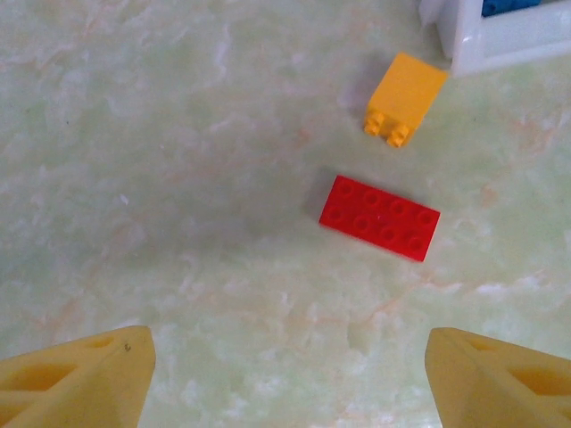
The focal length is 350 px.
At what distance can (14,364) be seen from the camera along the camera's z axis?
0.227ft

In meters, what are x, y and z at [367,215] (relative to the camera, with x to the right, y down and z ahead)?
(0.047, 0.001, 0.203)

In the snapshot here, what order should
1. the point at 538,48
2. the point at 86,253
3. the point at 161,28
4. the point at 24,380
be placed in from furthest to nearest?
the point at 161,28 > the point at 86,253 > the point at 538,48 > the point at 24,380

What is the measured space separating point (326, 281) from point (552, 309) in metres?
0.13

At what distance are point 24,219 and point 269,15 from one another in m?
0.23

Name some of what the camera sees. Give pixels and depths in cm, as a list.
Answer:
- red brick (380, 217): 20.2 cm

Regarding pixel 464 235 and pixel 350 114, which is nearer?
pixel 464 235

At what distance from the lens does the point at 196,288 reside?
229mm

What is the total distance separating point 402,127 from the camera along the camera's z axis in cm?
20.1

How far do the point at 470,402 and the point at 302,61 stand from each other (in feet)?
0.75

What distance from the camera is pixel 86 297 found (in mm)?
236

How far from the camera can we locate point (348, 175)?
0.751 feet

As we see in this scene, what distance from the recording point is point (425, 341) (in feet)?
0.68

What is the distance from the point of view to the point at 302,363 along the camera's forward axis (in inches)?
8.42

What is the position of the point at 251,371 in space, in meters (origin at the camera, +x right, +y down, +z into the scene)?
(-0.021, 0.098, 0.217)

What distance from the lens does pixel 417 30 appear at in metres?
0.24

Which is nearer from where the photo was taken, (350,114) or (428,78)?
(428,78)

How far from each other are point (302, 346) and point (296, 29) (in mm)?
216
